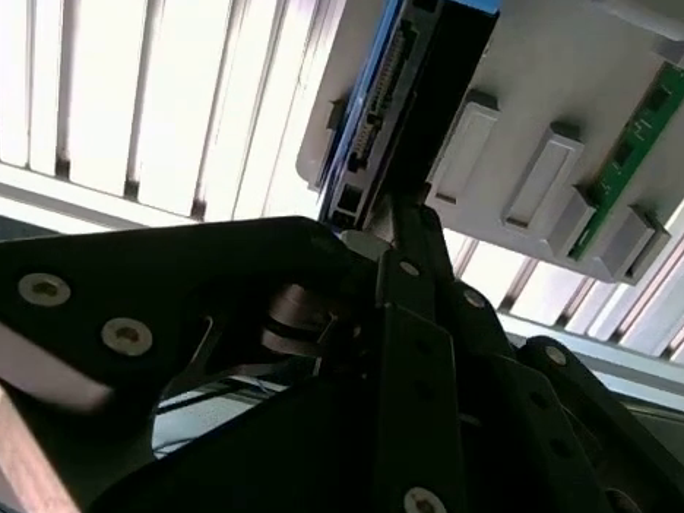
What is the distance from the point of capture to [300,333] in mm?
109

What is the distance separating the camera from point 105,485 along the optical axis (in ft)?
0.224

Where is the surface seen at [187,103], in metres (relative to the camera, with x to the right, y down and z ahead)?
(-0.082, -0.081, 0.311)

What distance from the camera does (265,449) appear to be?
7.3cm

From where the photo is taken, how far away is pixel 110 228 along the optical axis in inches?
14.38

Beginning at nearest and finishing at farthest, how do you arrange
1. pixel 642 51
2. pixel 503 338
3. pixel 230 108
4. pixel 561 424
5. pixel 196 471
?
1. pixel 196 471
2. pixel 561 424
3. pixel 503 338
4. pixel 642 51
5. pixel 230 108

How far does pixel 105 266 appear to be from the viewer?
8.6 cm

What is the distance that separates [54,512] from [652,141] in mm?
283

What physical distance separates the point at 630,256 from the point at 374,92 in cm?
21.9

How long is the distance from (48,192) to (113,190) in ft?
0.128

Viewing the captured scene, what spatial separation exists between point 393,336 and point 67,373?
4.7 cm

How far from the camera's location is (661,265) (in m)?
0.342

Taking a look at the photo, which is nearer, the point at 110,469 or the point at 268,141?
the point at 110,469

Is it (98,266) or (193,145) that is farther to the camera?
(193,145)

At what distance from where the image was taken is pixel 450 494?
68 millimetres

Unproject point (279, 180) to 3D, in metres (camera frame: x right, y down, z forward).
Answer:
(-0.035, -0.043, 0.331)

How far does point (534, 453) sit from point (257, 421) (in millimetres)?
39

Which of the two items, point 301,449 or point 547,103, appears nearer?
point 301,449

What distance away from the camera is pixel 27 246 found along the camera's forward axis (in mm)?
83

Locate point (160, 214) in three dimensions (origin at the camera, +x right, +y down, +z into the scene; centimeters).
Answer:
(-10.8, -2.5, 34.8)

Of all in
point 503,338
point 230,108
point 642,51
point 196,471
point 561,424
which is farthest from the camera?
point 230,108

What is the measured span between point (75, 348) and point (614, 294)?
0.351m

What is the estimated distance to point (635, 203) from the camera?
12.39 inches
